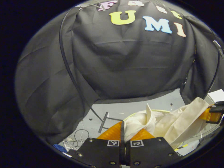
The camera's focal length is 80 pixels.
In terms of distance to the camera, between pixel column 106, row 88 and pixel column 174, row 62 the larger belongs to pixel column 106, row 88.
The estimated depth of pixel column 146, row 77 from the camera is 76.7 centimeters.
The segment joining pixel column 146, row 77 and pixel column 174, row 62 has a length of 38.5 centimeters.
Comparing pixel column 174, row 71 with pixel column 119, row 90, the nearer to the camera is pixel column 174, row 71.
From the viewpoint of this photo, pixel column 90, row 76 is 93.7 centimeters away.
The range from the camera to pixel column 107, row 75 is 87.1 centimeters.
